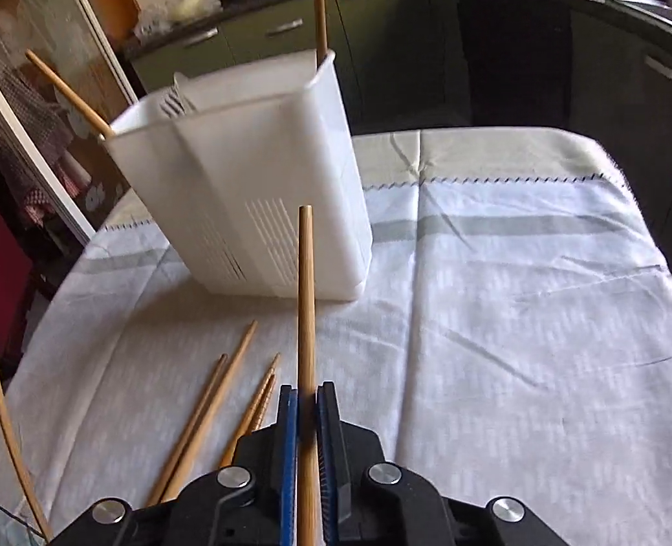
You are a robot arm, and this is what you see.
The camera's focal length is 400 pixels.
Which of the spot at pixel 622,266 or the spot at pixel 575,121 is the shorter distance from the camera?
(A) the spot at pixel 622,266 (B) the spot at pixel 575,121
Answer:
A
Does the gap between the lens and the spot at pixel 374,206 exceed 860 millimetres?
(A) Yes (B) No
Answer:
B
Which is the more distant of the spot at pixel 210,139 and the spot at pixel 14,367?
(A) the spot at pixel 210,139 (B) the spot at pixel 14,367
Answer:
B
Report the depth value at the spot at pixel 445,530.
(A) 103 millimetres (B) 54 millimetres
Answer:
B
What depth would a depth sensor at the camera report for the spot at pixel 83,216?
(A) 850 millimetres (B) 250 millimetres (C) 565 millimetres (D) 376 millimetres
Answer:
A
